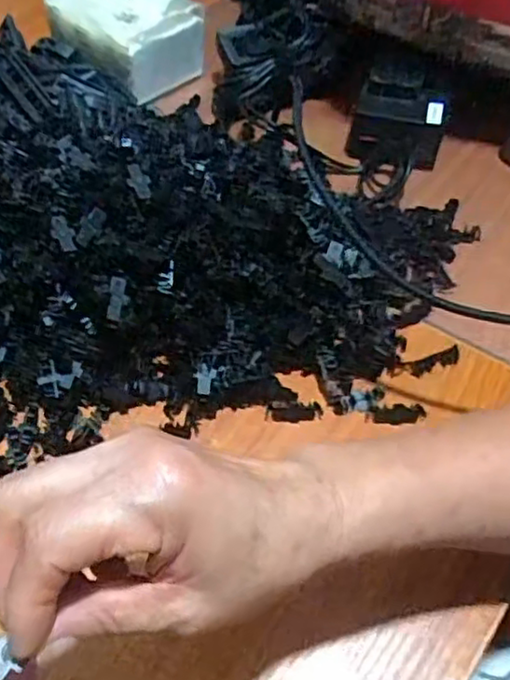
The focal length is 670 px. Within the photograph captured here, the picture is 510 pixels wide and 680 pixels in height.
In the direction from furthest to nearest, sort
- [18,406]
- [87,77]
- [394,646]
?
1. [87,77]
2. [18,406]
3. [394,646]

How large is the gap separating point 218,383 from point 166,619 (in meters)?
0.205

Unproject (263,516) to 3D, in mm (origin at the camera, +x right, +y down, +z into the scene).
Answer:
(3, 63, 240)

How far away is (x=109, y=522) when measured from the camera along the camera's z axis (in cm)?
21.2

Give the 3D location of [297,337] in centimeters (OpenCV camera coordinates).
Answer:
(2.7, -0.1, 44.0)

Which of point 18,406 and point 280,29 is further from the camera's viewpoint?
point 280,29

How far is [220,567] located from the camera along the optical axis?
0.229 metres

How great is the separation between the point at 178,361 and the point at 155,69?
1.046 ft

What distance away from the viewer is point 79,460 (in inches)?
9.22

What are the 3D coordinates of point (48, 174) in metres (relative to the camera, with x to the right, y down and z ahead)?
(-0.135, -0.107, 0.428)

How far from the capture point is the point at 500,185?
22.25 inches

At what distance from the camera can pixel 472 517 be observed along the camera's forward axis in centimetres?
28.6

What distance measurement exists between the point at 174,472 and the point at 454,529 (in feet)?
0.424

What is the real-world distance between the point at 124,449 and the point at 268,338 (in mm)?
212

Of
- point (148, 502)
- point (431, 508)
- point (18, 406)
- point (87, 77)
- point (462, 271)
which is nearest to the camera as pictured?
point (148, 502)

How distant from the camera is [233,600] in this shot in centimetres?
23.4

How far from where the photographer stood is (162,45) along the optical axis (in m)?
0.603

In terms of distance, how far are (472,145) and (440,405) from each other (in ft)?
0.836

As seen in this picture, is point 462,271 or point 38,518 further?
point 462,271

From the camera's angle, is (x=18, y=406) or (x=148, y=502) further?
(x=18, y=406)

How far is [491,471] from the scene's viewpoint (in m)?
0.290

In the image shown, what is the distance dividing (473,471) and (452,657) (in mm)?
127

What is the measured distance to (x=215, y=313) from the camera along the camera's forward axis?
425 millimetres
